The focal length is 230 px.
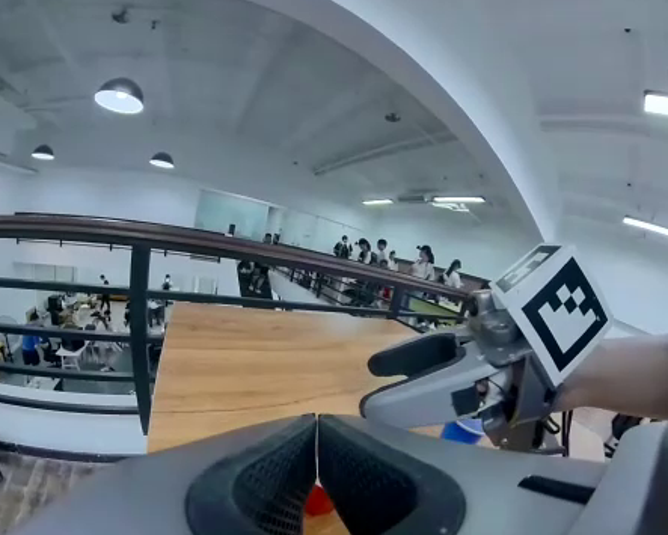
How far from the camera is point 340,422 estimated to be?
8.9cm

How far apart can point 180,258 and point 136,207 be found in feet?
5.52

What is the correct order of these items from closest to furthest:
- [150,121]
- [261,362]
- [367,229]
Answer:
[261,362]
[150,121]
[367,229]

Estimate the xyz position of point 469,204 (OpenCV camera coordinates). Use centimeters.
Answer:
(335.1, -164.4, 531.8)

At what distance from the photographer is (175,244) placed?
0.68 meters

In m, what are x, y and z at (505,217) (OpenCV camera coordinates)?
(4.070, -1.299, 4.851)

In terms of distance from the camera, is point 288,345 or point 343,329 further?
point 343,329

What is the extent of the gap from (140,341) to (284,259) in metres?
0.64

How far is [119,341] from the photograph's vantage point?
1.964ft

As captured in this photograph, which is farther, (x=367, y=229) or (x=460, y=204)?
(x=367, y=229)

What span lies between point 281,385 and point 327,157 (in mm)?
6068

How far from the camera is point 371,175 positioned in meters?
5.97

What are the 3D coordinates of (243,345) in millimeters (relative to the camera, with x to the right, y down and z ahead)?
(-208, 177, 476)

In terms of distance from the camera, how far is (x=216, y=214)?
17.314 ft

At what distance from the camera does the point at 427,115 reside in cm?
330.6

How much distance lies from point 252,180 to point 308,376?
19.472ft

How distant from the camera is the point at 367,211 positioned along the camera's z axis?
6515 mm

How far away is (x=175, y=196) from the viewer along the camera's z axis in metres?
4.73

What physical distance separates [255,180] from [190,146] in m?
1.74

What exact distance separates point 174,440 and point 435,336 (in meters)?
0.33

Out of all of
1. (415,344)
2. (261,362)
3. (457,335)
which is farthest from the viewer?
(261,362)

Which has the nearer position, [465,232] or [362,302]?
[362,302]

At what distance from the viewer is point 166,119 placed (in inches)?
153.73
